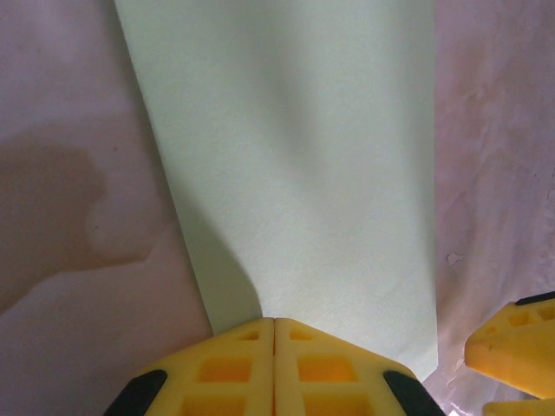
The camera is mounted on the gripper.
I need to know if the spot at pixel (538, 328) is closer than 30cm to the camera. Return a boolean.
True
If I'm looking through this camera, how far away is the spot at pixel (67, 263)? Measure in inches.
I'd estimate 2.4in.
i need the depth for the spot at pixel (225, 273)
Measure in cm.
8.2cm, roughly.
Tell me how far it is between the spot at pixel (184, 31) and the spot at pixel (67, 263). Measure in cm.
I get 4.9cm.
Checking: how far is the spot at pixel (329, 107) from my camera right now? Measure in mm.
About 90mm.
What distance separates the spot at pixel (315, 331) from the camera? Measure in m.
Its depth is about 0.081m.
